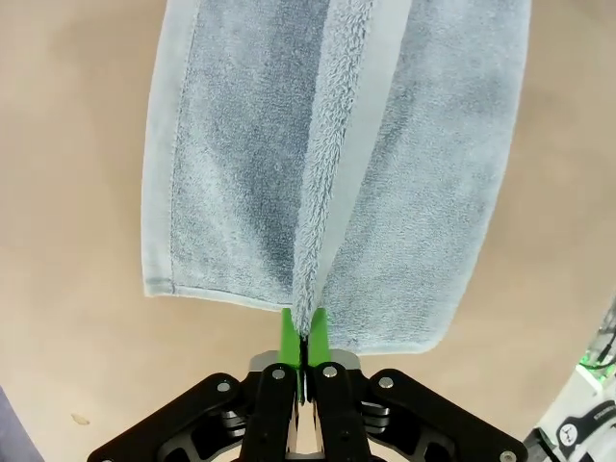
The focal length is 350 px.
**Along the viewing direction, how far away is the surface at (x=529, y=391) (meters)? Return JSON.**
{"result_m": 0.274}

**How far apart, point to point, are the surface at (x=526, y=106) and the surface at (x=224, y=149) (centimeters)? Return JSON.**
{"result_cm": 17.5}

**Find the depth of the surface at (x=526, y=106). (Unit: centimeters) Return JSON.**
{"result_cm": 16.9}

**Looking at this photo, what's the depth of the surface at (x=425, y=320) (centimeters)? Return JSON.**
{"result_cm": 21.6}

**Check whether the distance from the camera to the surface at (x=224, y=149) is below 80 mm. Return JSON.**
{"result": false}

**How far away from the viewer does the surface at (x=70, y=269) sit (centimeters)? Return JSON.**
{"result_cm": 18.8}

